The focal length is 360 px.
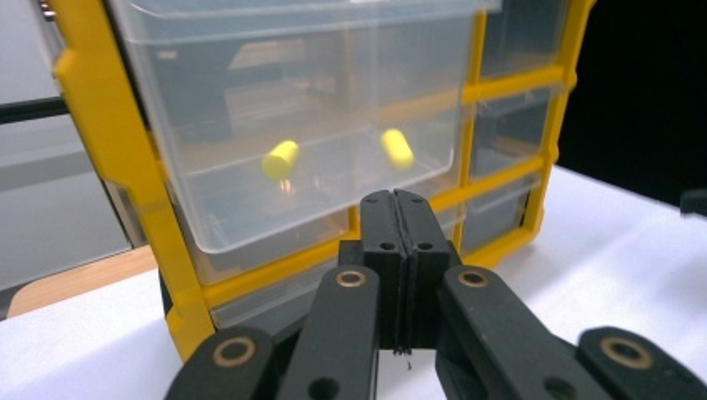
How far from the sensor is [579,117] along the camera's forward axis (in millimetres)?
1211

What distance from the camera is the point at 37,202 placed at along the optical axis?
1177 mm

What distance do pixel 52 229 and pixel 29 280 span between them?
212 millimetres

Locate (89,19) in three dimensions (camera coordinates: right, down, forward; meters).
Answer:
(-0.108, -0.074, 0.146)

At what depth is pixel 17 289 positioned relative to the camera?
1235 millimetres

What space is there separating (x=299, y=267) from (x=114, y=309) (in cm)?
26.3

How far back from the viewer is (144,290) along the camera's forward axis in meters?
0.416

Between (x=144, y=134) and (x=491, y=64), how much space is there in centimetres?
26.5

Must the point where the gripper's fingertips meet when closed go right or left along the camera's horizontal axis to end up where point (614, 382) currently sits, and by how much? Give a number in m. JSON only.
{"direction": "right", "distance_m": 0.028}

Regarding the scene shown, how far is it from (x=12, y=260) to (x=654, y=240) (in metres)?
1.704

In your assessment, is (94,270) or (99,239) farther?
(99,239)

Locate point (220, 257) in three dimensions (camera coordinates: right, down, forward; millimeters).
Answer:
(-87, 37, 237)

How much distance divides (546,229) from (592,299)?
128 mm

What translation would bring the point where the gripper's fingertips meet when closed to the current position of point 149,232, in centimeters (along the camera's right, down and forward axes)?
(-12.1, 1.0, 8.3)

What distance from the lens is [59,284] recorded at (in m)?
0.461

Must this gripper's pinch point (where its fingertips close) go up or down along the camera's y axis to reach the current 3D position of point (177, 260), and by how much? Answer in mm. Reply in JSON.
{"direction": "down", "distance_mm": 28}

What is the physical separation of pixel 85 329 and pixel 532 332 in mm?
449

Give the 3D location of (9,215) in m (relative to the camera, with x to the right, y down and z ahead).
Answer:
(-1.104, 0.049, 1.151)

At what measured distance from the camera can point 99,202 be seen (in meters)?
1.277

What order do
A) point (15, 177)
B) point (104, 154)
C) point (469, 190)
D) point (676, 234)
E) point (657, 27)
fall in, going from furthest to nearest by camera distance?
point (15, 177) > point (657, 27) > point (676, 234) > point (469, 190) > point (104, 154)

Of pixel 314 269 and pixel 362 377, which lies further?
pixel 314 269

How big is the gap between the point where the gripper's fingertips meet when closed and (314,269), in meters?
0.172

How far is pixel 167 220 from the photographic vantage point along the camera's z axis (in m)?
0.198

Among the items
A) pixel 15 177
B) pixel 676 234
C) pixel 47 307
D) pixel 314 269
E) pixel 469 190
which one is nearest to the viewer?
pixel 314 269

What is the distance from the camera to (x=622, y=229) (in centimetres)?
47.3

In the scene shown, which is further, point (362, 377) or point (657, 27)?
point (657, 27)

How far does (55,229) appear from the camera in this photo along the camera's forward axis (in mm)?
1233
